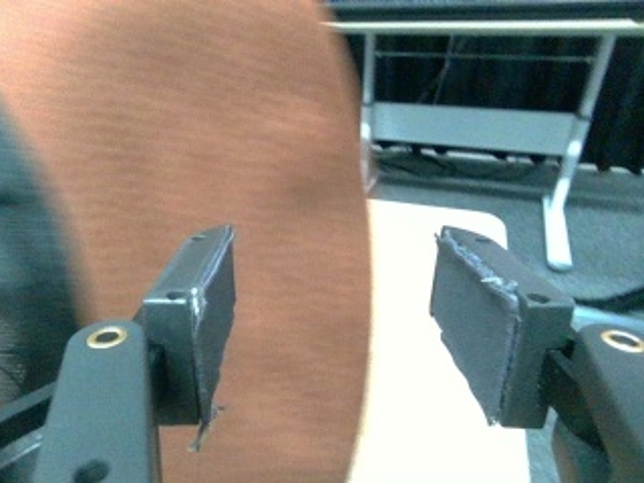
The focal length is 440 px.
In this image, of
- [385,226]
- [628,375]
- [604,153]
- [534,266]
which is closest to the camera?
[628,375]

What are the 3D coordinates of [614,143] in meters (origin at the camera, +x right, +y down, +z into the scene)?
(1.279, -0.428, 2.002)

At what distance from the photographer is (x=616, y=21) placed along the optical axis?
42.35 inches

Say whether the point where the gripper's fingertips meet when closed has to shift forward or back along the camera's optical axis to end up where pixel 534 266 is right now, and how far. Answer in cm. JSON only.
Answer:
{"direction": "forward", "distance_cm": 137.8}

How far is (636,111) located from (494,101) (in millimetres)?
586

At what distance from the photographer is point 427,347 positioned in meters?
0.391

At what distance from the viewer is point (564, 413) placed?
0.071 metres

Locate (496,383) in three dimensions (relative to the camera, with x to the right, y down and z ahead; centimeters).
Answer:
(3.0, 2.5, 7.9)

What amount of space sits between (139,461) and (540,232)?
1.807 m

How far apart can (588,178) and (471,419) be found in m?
2.063

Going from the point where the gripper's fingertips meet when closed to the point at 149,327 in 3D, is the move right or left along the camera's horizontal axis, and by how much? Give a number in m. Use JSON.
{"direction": "left", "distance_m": 0.029}

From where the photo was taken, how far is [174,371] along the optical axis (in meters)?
0.072

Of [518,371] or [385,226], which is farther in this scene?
[385,226]

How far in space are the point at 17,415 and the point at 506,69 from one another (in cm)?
208.3

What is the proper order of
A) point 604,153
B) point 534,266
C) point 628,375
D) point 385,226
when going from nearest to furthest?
1. point 628,375
2. point 385,226
3. point 534,266
4. point 604,153

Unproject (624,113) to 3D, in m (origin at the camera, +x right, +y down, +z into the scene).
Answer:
(1.276, -0.541, 1.934)

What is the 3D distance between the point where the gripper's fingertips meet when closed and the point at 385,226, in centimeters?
45.7

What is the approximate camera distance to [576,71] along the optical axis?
1799 millimetres

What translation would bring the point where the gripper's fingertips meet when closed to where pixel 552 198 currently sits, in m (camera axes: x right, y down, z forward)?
(0.879, -0.172, 1.625)

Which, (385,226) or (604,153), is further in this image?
(604,153)

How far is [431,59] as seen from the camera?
1.861m

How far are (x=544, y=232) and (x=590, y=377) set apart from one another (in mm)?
1764

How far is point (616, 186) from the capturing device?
6.473 ft

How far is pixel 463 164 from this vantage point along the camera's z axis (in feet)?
7.091

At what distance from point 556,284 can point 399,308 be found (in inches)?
45.90

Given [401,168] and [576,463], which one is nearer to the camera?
[576,463]

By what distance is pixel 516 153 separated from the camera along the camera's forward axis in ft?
6.943
